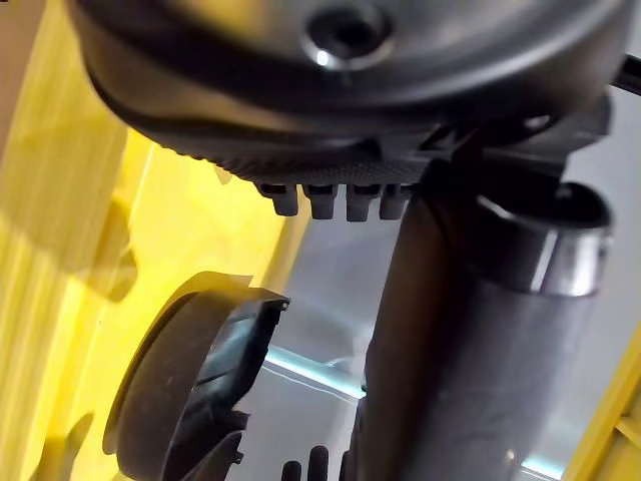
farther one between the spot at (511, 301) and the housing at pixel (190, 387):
The housing at pixel (190, 387).
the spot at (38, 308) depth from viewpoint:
0.12 m.
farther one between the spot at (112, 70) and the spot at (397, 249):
The spot at (397, 249).
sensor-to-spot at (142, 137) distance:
0.12 m.
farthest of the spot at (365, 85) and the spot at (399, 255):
The spot at (399, 255).
